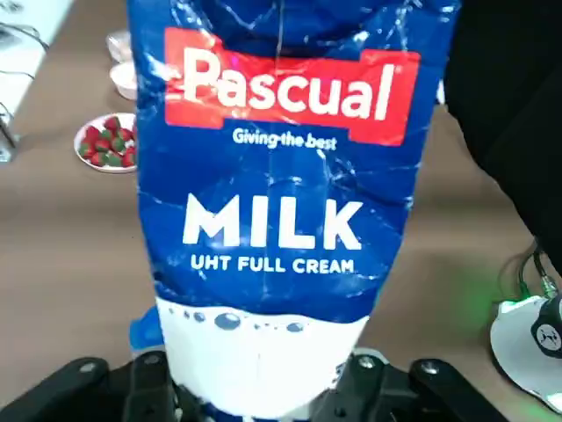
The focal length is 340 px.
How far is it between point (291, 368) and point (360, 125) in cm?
6.3

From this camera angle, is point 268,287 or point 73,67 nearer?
point 268,287

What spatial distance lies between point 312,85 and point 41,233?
0.707 meters

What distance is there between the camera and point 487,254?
74.4 cm

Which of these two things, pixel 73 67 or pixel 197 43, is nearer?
pixel 197 43

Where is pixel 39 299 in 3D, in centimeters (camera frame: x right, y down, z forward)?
(-39.4, 13.6, 54.8)

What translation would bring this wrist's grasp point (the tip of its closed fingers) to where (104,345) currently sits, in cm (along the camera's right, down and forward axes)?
(-26.7, 15.0, 36.5)

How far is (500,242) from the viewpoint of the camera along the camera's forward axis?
0.771m

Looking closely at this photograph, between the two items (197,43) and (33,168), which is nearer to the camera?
(197,43)

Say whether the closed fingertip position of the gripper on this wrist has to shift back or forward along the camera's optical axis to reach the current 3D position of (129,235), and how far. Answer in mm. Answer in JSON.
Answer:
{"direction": "forward", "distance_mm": 485}

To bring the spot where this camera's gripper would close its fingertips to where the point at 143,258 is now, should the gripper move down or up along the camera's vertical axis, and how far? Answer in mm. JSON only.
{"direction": "down", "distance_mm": 28}

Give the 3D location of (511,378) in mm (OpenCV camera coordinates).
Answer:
(385, 273, 568)

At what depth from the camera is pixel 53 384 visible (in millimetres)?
94

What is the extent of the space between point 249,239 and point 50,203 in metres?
0.730

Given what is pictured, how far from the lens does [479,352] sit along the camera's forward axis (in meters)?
0.606

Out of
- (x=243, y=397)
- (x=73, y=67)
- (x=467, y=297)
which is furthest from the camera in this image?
(x=73, y=67)

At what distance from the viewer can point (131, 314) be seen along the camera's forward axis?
1.823 ft

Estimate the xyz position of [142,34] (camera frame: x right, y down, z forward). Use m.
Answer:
(-0.028, -0.036, 0.067)

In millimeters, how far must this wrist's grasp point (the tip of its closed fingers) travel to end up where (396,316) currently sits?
534

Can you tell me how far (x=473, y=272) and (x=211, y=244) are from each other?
2.516 feet

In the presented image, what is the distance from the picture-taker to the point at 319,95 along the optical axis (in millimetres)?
71

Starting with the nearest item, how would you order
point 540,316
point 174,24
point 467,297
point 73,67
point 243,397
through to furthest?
1. point 174,24
2. point 243,397
3. point 540,316
4. point 467,297
5. point 73,67

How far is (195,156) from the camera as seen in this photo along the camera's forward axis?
0.240 ft

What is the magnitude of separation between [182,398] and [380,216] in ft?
0.244

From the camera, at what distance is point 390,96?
0.232ft

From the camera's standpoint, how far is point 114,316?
0.549 metres

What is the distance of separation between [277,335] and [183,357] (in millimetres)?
27
